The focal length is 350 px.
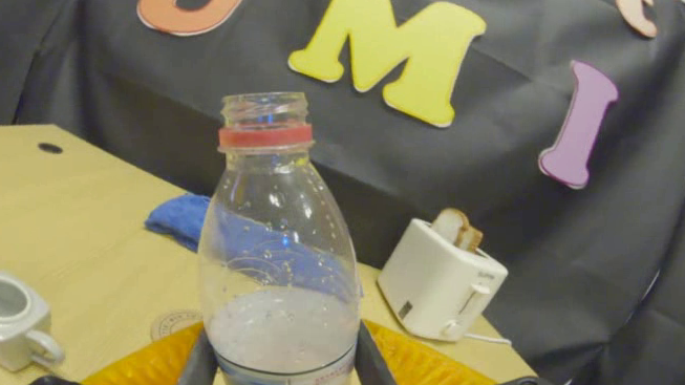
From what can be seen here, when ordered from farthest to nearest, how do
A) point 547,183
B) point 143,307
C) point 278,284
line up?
point 547,183, point 143,307, point 278,284

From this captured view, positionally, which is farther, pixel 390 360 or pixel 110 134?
pixel 110 134

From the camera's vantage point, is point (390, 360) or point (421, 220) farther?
point (421, 220)

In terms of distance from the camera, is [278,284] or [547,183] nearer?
[278,284]

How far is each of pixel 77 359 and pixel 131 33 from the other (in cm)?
83.8

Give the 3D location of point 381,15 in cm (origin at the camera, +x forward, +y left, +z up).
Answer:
(62.7, -9.9, 42.8)

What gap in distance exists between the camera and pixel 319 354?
102 millimetres

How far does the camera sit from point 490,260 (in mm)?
482

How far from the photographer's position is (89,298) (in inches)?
10.14

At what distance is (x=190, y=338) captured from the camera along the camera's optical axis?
112 mm

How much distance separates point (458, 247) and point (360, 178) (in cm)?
24.5

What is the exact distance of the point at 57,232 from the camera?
0.321 m

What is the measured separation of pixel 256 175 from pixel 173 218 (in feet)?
1.434

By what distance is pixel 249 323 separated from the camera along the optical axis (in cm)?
9.7

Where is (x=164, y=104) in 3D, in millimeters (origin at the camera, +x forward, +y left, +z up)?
(647, 393, 223)

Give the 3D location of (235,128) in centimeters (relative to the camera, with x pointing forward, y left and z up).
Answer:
(9.8, 3.3, 2.3)

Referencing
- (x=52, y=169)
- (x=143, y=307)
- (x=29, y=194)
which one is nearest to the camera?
(x=143, y=307)

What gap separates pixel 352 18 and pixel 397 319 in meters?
0.669

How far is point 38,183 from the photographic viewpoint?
390mm

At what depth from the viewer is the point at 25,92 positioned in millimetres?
649

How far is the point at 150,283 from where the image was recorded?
1.095ft

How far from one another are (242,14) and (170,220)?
1.792 ft

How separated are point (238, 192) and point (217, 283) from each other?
35 mm
